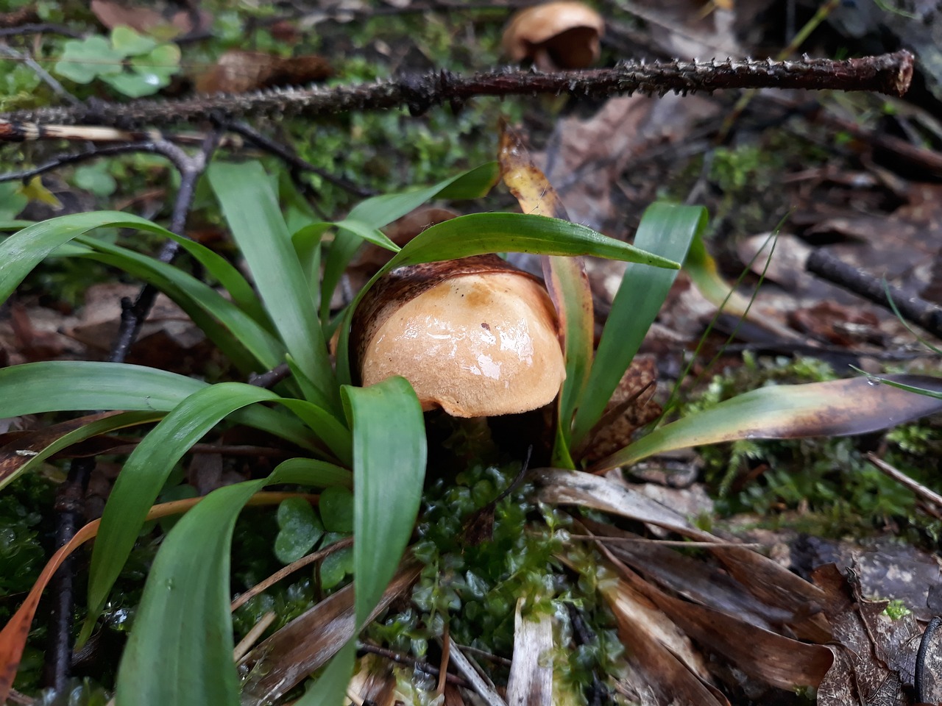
[request] distance camera the orange mushroom cap at pixel [463, 336]
a) 15.3 cm
b) 3.4 cm
c) 32.4 cm
d) 7.2 cm
[reply] a)
[request] Camera distance of the thin black twig at pixel [86, 465]?
a) 16.6 cm
b) 11.6 cm
[reply] a)
[request] how far is the green grass blade at pixel [501, 241] from the dry grass blade at pixel [740, 639] in real life
a) 11.5 cm
b) 17.9 cm
[reply] a)
[request] how much deeper in the frame is pixel [101, 567] than pixel [372, 572]
a) 2.4 cm
b) 1.3 cm
[reply] a)
[request] What's the camera's distance to the dry grass blade at pixel [740, 639]?
a) 16.2 cm
b) 24.6 cm
c) 37.5 cm
[reply] a)
[request] what depth is the green grass blade at pixel [501, 241] at
a) 47.8 cm
b) 15.4 cm
c) 27.1 cm
[reply] b)
[request] Where along the depth axis is pixel [208, 477], counting from the camera?
a) 25.5 cm
b) 18.2 cm
[reply] b)
[request] I want to know how far the thin black twig at pixel [86, 465] is from the orange mushroom cap at pixel [463, 336].
a) 10.3 cm
b) 17.4 cm
c) 6.1 cm
[reply] a)
